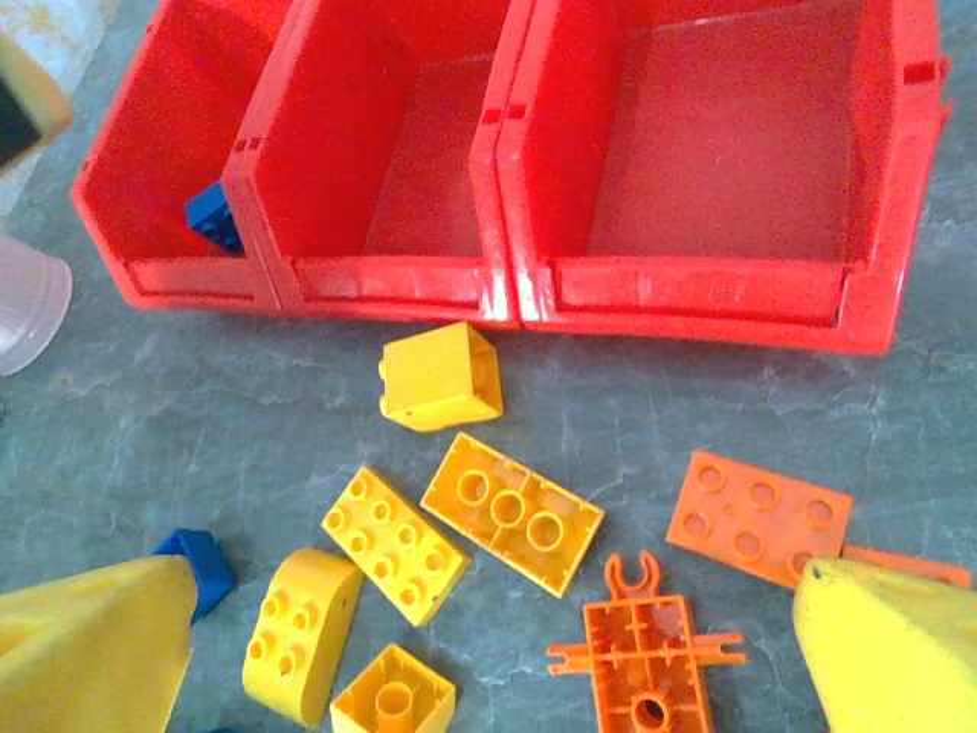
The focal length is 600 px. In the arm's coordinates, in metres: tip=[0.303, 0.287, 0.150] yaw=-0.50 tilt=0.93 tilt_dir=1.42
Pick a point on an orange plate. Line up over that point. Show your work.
Orange plate: pixel (760, 516)
Spot straight below the gripper: (642, 598)
Error right in the picture ~ 0.039 m
Error up in the picture ~ 0.023 m
Picture right, in the arm's axes = (cos(yaw), sin(yaw)) = (cos(-0.50), sin(-0.50)) = (0.878, -0.479)
Picture up, in the arm's axes = (-sin(yaw), cos(yaw)) = (0.479, 0.878)
Move = error right * picture right + error up * picture up = 0.039 * (0.878, -0.479) + 0.023 * (0.479, 0.878) = (0.045, 0.002) m
New position = tip + move = (0.303, 0.287) + (0.045, 0.002) = (0.348, 0.289) m
Distance to move = sqrt(0.045**2 + 0.002**2) = 0.045 m
Lined up before moving (within 0.02 m)? 0.045 >= 0.02, so no
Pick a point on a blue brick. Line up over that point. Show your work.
Blue brick: pixel (212, 216)
Spot straight below the gripper: (642, 598)
Error right in the picture ~ -0.211 m
Error up in the picture ~ 0.195 m
Picture right, in the arm's axes = (cos(yaw), sin(yaw)) = (cos(-0.50), sin(-0.50)) = (0.878, -0.479)
Picture up, in the arm's axes = (-sin(yaw), cos(yaw)) = (0.479, 0.878)
Move = error right * picture right + error up * picture up = -0.211 * (0.878, -0.479) + 0.195 * (0.479, 0.878) = (-0.092, 0.272) m
New position = tip + move = (0.303, 0.287) + (-0.092, 0.272) = (0.211, 0.559) m
Distance to move = sqrt((-0.092)**2 + 0.272**2) = 0.287 m
Lined up before moving (within 0.02 m)? 0.287 >= 0.02, so no
